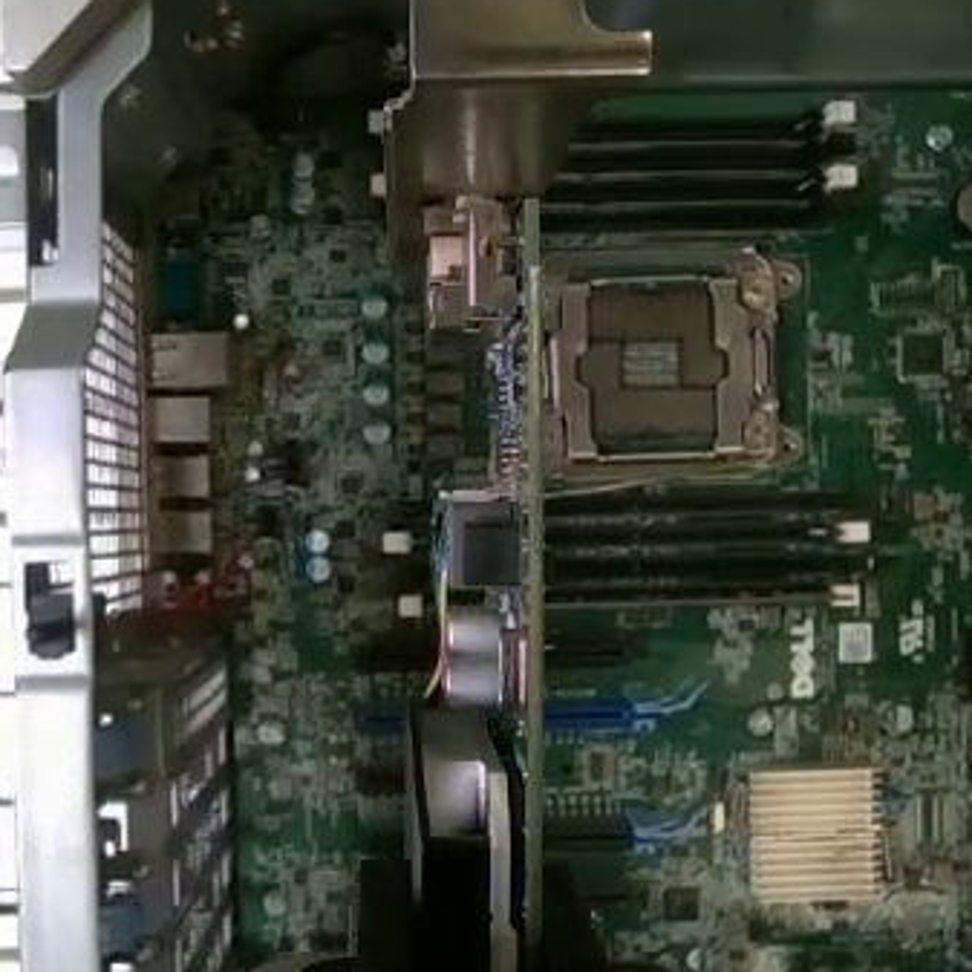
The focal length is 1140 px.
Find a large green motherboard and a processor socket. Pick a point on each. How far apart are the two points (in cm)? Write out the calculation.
Large green motherboard: at (817, 788), depth ≈ 37.9 cm
Processor socket: at (661, 361), depth ≈ 37.8 cm
Difference in the image plane ≈ 15.1 cm
Depth difference = 37.9 - 37.8 = 0.1 cm
Straight-line distance = sqrt(difference in the image plane^2 + depth difference^2) = sqrt(15.1^2 + 0.1^2) = 15.1 cm
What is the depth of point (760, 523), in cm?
37.8
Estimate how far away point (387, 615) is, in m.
0.381
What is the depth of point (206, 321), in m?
0.380
